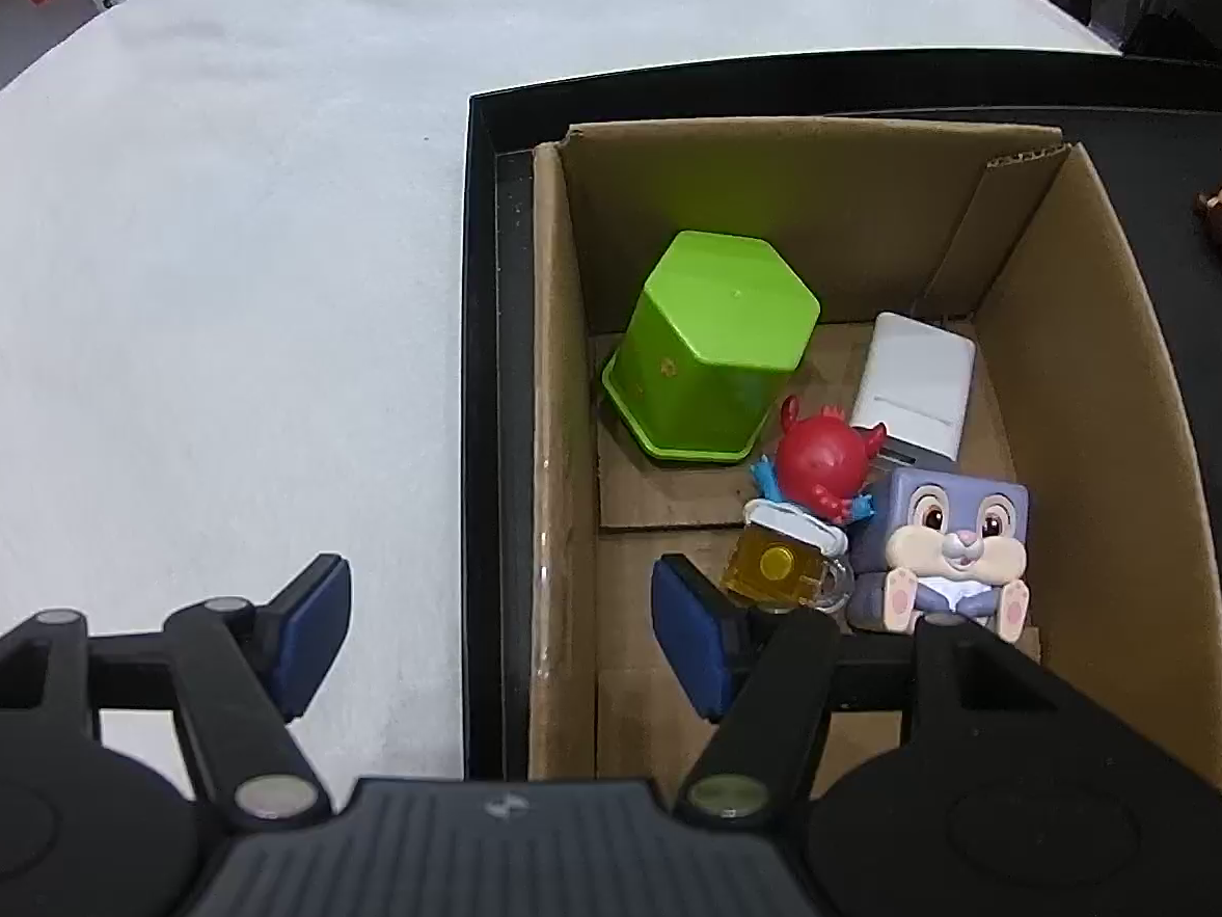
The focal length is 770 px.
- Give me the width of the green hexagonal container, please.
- Approximately 4.8 cm
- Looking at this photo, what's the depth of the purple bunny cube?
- Approximately 17.7 cm
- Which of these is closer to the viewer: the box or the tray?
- The box
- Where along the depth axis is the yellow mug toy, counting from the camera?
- Approximately 20.5 cm
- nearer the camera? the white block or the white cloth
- The white block
